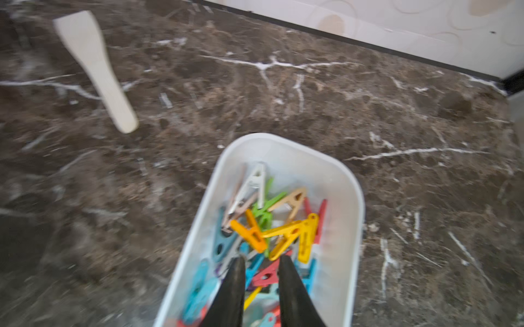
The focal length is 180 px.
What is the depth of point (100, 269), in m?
0.207
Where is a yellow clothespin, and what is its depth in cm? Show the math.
Position in the image: (295, 196)
Edges: (285, 197), (296, 213)
Size in pixels = sqrt((296 - 285)^2 + (213 - 197)^2) = 19 px
Physical size: about 2.4 cm
Distance from the camera = focal length * physical size / size in pixels = 180 * 2.4 / 19 = 22.7 cm
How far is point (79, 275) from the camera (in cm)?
20.3
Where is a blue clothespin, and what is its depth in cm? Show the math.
Position in the image: (222, 243)
Edges: (215, 234), (237, 237)
Size in pixels = sqrt((237 - 215)^2 + (237 - 234)^2) = 22 px
Physical size: about 2.6 cm
Distance from the camera = focal length * physical size / size in pixels = 180 * 2.6 / 22 = 21.3 cm
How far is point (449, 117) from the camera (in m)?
0.339
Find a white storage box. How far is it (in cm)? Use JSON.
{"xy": [297, 166], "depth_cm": 23.9}
